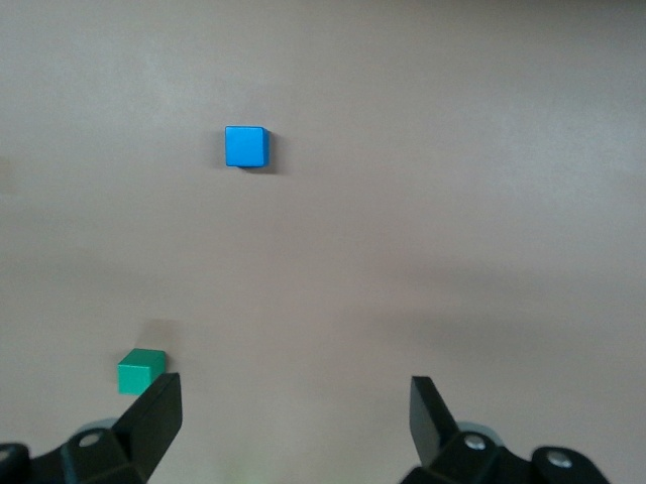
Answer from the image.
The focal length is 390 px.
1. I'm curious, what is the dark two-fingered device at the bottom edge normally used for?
It's used for grasping and picking up objects.
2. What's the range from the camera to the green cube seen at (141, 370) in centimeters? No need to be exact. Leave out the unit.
56
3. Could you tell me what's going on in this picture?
Two small cubes, one blue and one green, sit on a plain pale surface, with the two dark fingers of a gripper reaching in from the bottom.
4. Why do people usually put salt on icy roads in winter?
To melt the ice
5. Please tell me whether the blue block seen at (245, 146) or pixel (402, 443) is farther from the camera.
pixel (402, 443)
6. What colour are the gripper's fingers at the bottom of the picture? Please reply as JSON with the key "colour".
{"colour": "black"}
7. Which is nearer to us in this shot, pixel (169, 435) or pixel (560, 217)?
pixel (169, 435)
